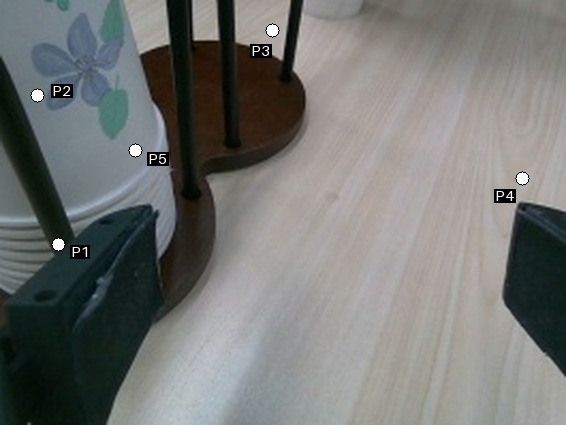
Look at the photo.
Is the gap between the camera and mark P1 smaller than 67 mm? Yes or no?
no
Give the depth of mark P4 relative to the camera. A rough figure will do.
242 mm
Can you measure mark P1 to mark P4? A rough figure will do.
225 mm
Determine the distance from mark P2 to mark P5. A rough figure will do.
34 mm
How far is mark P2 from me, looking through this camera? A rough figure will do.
107 mm
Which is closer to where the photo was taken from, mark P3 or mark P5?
mark P5
